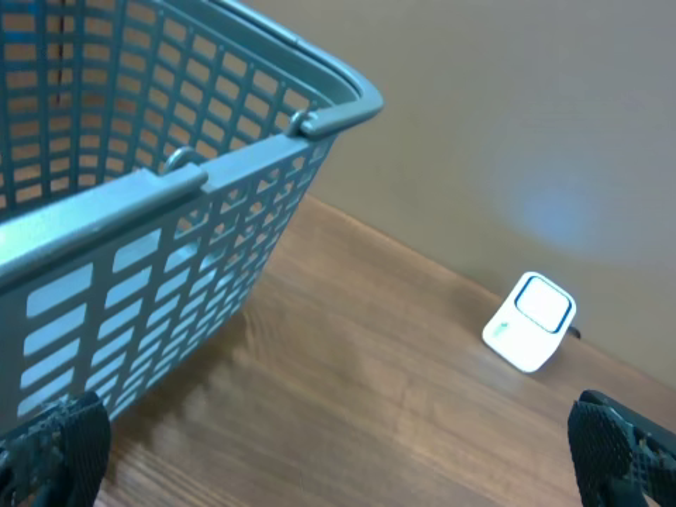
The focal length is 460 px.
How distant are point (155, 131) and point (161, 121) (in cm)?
2.1

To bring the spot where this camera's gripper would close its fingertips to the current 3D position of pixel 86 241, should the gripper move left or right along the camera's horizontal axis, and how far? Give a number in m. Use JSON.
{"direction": "left", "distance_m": 0.071}

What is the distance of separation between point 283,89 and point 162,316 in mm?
243

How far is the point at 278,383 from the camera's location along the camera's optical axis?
1.495 ft

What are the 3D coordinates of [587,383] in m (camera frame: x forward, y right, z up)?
(0.671, 0.373, -0.194)

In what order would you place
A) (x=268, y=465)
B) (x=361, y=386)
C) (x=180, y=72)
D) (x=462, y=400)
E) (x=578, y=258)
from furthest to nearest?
(x=578, y=258) > (x=462, y=400) > (x=361, y=386) > (x=180, y=72) > (x=268, y=465)

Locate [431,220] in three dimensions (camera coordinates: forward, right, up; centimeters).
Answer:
(73.4, 15.1, 5.3)

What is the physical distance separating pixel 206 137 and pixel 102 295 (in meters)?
0.30

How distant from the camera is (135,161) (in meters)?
0.51

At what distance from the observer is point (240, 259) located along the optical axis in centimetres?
33.7

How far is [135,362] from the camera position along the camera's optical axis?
290 millimetres

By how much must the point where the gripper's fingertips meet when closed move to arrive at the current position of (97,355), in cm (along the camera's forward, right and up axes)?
(13.5, -12.1, -1.7)

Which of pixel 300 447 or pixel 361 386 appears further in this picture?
pixel 361 386

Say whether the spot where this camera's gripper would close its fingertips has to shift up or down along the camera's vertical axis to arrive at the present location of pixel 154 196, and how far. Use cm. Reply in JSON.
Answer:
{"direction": "up", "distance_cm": 5.2}

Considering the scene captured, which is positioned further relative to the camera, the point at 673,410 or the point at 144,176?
the point at 673,410

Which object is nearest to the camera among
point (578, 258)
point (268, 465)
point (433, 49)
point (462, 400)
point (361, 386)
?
point (268, 465)

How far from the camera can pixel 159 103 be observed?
0.48m

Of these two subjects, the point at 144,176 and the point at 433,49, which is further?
the point at 433,49

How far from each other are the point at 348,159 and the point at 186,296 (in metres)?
0.48

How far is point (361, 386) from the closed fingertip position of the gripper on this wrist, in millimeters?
418

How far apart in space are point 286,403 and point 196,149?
10.89 inches

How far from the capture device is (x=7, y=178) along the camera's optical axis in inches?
16.55

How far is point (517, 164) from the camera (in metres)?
0.65

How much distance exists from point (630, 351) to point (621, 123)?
0.39 m

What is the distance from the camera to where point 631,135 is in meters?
0.59

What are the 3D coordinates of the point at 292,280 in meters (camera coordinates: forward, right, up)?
(0.586, -0.058, -0.035)

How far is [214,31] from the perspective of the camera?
420 millimetres
